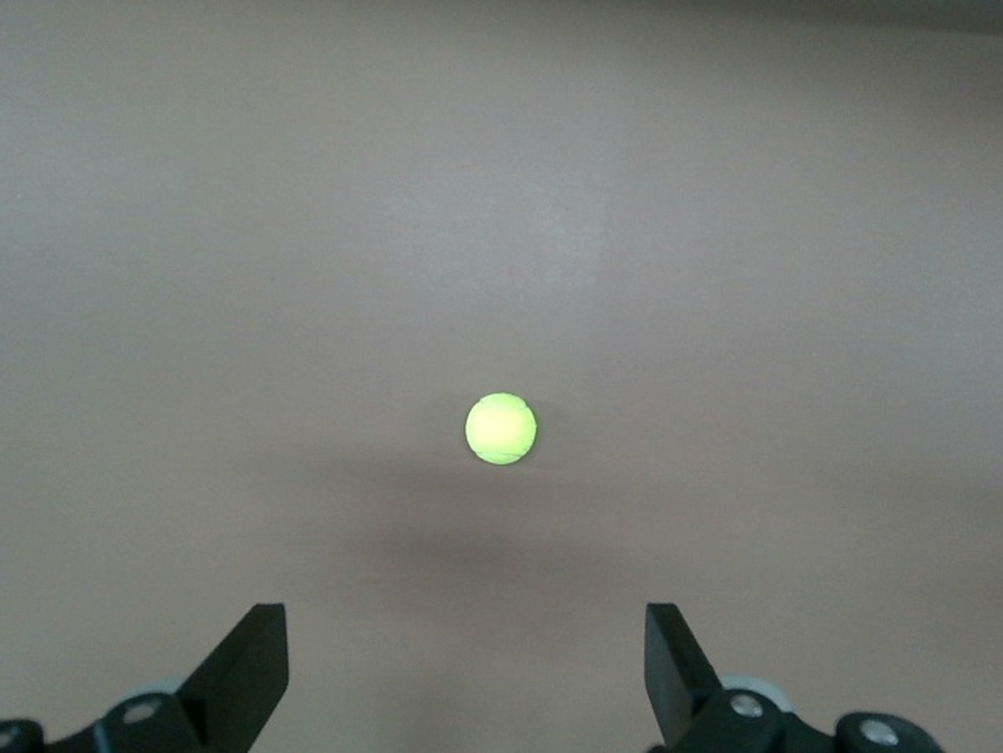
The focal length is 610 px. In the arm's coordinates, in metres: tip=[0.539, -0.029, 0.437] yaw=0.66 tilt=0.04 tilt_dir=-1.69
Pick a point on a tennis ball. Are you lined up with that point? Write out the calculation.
Tennis ball: pixel (499, 422)
Spot straight below the gripper: (508, 399)
Error right in the image ≈ -0.009 m
Error up in the image ≈ -0.020 m
Image right, in the arm's axes = (cos(yaw), sin(yaw)) = (cos(0.66), sin(0.66)) = (0.790, 0.613)
Image up, in the arm's axes = (-sin(yaw), cos(yaw)) = (-0.613, 0.790)
Move = error right × image right + error up × image up = -0.009 × (0.790, 0.613) + (-0.020) × (-0.613, 0.790) = (0.005, -0.021) m
Goal = tip + move = (0.539, -0.029) + (0.005, -0.021) = (0.544, -0.050) m
Length of the move = √(0.005² + (-0.021)²) = 0.022 m
Lined up (within 0.02 m)? 0.022 ≥ 0.02, so no
